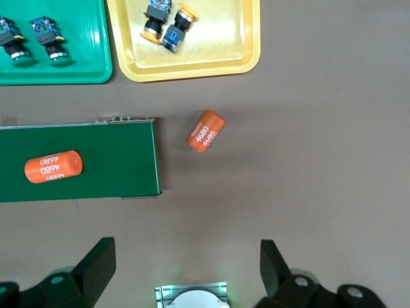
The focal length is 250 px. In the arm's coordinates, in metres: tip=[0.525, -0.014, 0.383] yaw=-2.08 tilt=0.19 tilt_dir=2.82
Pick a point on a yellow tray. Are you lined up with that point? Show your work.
Yellow tray: pixel (218, 51)
Going straight down, the gripper lands at: (192, 131)
Error right in the image ≈ 0.055 m
Error up in the image ≈ 0.154 m
Image right, in the arm's axes = (cos(yaw), sin(yaw)) = (cos(-2.08), sin(-2.08)) = (-0.487, -0.873)
Image up, in the arm's axes = (-sin(yaw), cos(yaw)) = (0.873, -0.487)
Move = error right × image right + error up × image up = 0.055 × (-0.487, -0.873) + 0.154 × (0.873, -0.487) = (0.108, -0.123) m
Target = tip + move = (0.525, -0.014) + (0.108, -0.123) = (0.633, -0.137) m
Distance to move = √(0.108² + (-0.123)²) = 0.164 m
Lined up (within 0.02 m)? 0.164 ≥ 0.02, so no
